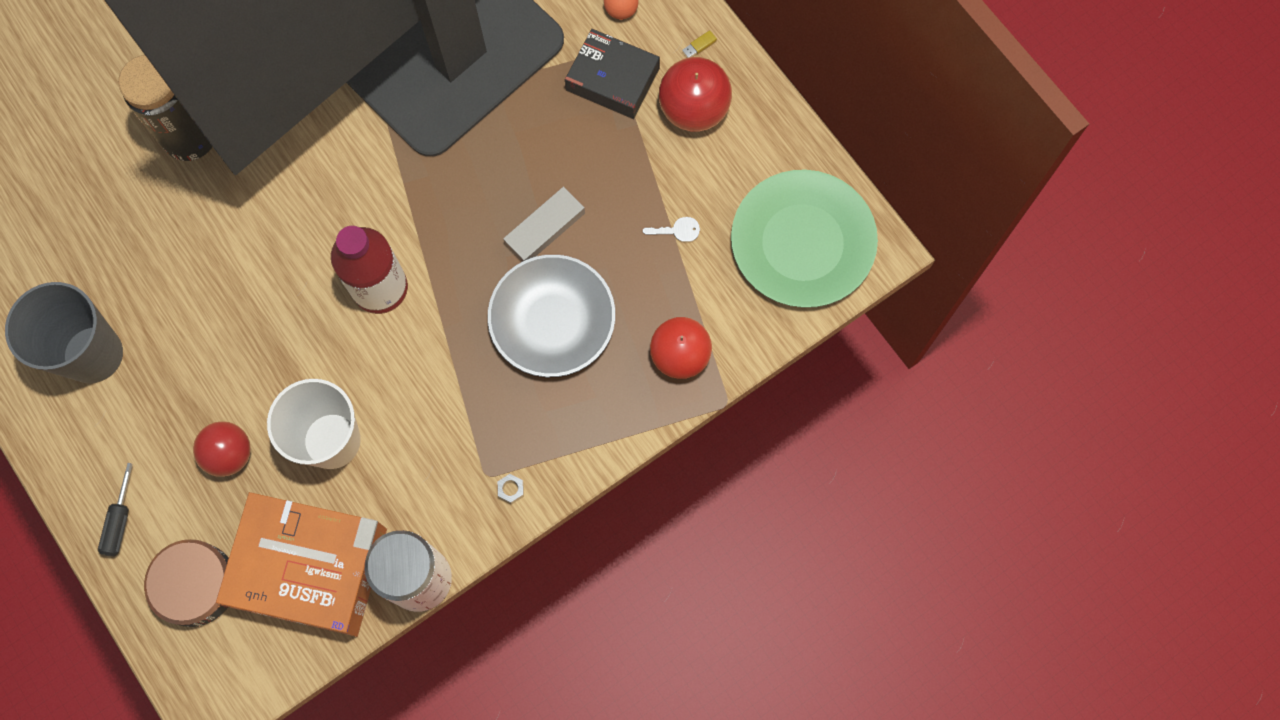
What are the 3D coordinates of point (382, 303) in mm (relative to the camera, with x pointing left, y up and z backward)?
(272, 60, -1443)

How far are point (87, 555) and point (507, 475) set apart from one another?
43.9 cm

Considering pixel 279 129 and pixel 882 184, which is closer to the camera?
pixel 279 129

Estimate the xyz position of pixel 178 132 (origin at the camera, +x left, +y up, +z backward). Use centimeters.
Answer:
(48.9, 24.1, -145.1)

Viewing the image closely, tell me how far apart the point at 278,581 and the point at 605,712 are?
2.596ft

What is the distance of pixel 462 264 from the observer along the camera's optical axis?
1.49m

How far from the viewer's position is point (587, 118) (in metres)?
1.53

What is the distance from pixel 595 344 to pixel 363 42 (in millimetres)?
388

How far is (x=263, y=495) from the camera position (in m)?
1.36

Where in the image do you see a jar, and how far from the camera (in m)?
[161,111], 1.403 m

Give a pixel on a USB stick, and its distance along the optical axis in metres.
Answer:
(700, 44), 1.545 metres

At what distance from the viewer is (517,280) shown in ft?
4.80

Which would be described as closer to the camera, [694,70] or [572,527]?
[694,70]

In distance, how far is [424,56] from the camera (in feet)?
5.05

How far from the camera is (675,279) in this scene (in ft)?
4.85

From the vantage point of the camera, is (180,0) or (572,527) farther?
(572,527)

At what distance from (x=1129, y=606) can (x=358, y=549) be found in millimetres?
1237

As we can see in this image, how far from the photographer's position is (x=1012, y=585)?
205.2cm

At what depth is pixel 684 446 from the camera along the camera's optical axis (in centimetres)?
211.2
